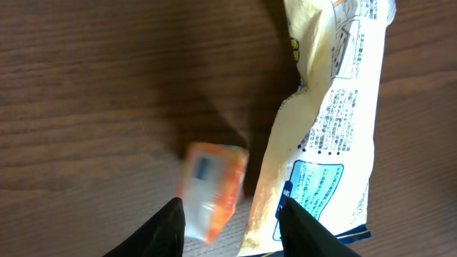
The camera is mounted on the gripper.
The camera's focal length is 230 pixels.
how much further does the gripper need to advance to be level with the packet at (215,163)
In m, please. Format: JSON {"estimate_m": 0.061}
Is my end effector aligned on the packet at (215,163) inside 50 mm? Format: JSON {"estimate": true}
